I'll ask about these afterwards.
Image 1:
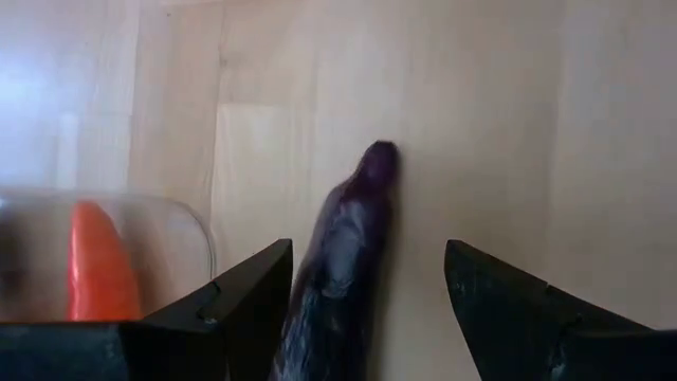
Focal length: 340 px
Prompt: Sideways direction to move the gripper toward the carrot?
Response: Left.

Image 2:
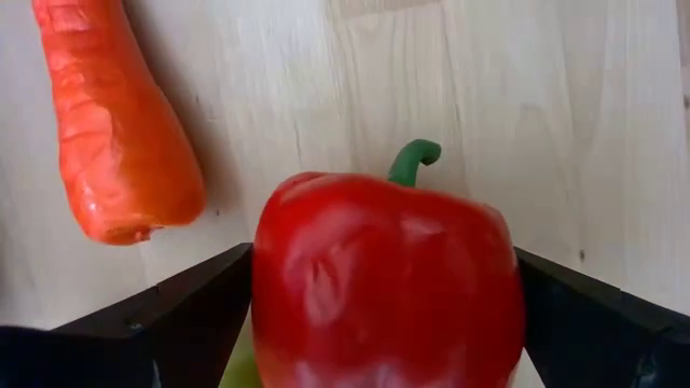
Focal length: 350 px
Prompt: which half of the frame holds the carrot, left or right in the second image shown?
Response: Left.

